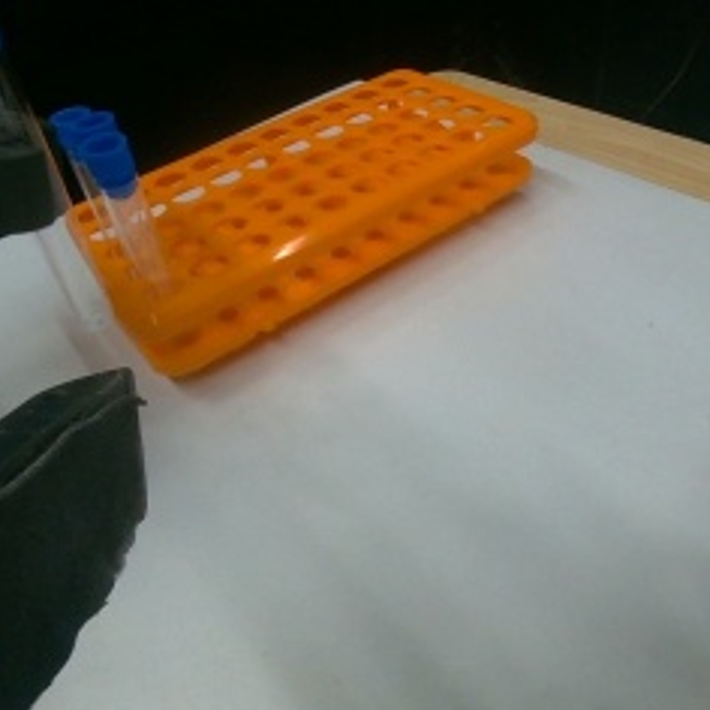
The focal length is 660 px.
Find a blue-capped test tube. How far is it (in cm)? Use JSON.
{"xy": [106, 148], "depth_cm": 23.7}
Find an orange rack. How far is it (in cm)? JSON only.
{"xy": [308, 200], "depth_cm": 31.8}
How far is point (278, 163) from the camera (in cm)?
35.0
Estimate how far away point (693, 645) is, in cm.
19.7
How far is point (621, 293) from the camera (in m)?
0.32
